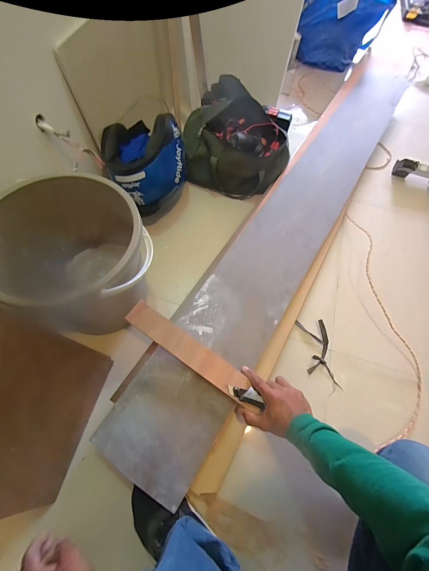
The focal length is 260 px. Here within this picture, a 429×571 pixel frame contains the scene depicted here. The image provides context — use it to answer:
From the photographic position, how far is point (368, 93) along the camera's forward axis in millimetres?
1142

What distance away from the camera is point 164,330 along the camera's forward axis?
0.578 meters

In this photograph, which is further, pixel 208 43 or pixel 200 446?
pixel 208 43

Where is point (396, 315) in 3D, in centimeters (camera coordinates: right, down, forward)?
(55.0, 9.0, 77.5)

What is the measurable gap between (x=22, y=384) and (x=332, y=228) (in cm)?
86.6

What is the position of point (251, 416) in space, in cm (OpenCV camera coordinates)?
(7.7, 27.6, 54.1)

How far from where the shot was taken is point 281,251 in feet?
2.374

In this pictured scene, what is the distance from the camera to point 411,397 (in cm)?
66.8

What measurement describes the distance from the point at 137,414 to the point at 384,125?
136.9 cm

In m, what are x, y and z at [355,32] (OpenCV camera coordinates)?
(0.701, -1.258, 1.273)

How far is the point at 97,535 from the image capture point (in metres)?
0.563

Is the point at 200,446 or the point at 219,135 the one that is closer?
the point at 200,446

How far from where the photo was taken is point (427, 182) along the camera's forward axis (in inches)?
39.53

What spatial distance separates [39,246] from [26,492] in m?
0.493

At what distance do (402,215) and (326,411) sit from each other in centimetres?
76.8

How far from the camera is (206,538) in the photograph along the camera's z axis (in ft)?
1.339

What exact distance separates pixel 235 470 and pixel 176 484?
188 millimetres

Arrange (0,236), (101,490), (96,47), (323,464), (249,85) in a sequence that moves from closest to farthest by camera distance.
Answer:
(323,464) < (0,236) < (101,490) < (96,47) < (249,85)

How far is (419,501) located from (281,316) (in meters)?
0.409

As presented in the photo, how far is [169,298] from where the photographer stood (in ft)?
2.414

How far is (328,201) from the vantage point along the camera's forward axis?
83.2 centimetres

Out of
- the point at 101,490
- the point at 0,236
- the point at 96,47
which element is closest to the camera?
the point at 0,236

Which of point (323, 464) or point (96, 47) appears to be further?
point (96, 47)
